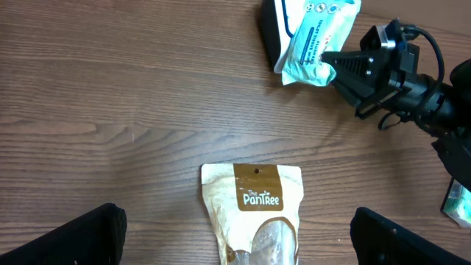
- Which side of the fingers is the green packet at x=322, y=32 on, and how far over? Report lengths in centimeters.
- 11.0 centimetres to the right
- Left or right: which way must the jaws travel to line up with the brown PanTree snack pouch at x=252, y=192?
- Right
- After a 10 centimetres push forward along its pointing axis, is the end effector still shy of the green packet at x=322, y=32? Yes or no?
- Yes
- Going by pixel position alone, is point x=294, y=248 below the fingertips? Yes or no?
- Yes
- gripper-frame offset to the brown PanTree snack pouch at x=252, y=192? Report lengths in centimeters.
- 2.1 centimetres to the right, 13.6 centimetres down, 17.8 centimetres forward
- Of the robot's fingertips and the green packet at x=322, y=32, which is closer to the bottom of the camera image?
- The robot's fingertips
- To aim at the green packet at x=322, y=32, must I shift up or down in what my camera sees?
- Up
